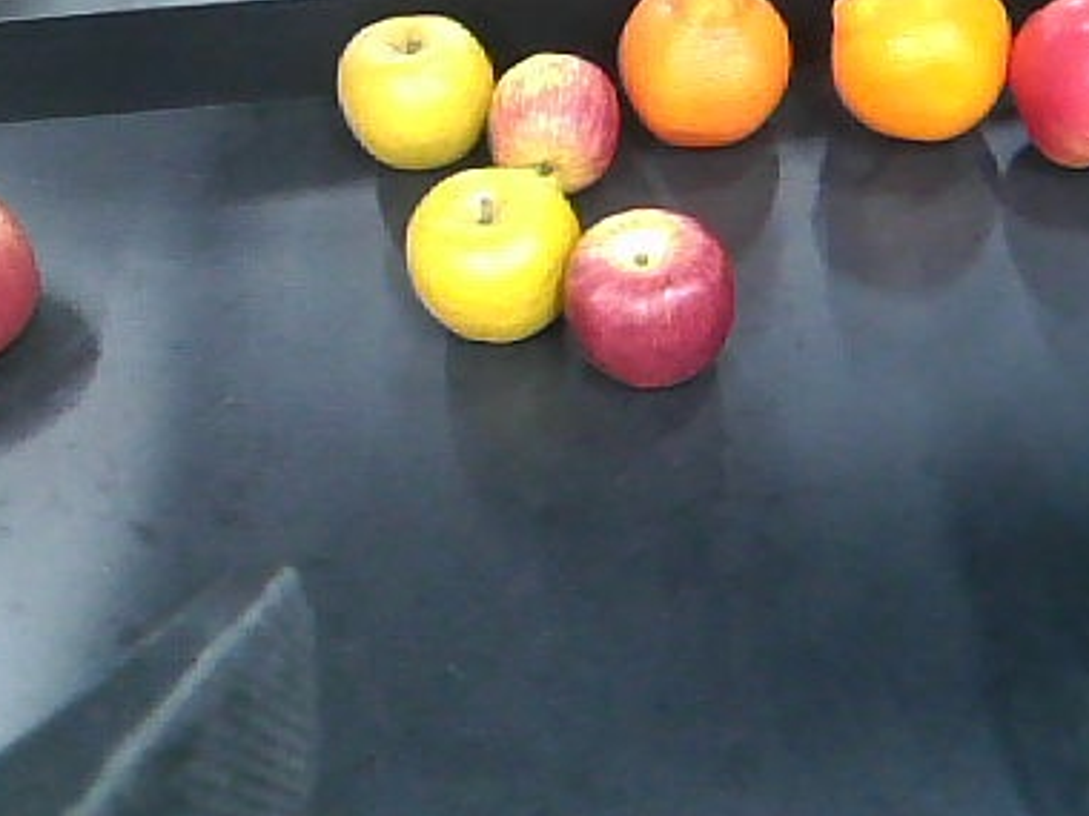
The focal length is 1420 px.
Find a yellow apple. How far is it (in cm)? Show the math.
Location: (414, 75)
Edge pixels: (339, 91), (491, 91)
Span in pixels = 491 - 339 = 152 px
Physical span ≈ 7.6 cm
Distance = focal length × physical span / span in pixels = 1420 × 7.6 / 152 = 71.0 cm
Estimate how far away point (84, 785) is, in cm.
8.3
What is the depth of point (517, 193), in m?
0.646
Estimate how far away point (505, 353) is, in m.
0.664
